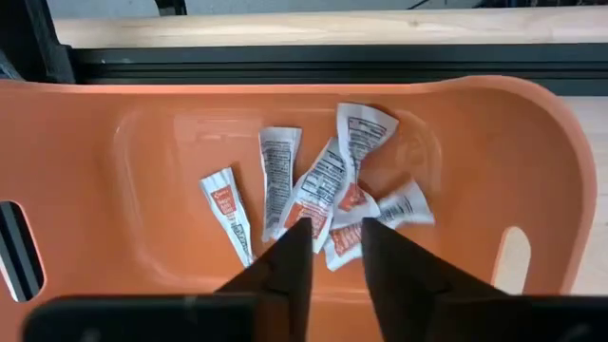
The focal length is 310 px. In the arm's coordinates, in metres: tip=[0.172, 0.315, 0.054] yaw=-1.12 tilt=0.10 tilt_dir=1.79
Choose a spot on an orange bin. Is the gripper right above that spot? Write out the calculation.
Orange bin: pixel (85, 171)
Going straight down, the gripper lands at: (336, 179)
Offset right in the image: about -0.126 m
Offset up in the image: about 0.006 m
Image right, in the arm's axes = (cos(yaw), sin(yaw)) = (cos(-1.12), sin(-1.12)) = (0.436, -0.900)
Image up, in the arm's axes = (-sin(yaw), cos(yaw)) = (0.900, 0.436)
Move = offset right * image right + offset up * image up = -0.126 * (0.436, -0.900) + 0.006 * (0.900, 0.436) = (-0.050, 0.116) m
New position = tip + move = (0.172, 0.315) + (-0.050, 0.116) = (0.122, 0.431) m
Length of the move = sqrt((-0.050)^2 + 0.116^2) = 0.126 m
Lined up (within 0.02 m)? 0.126 >= 0.02, so no
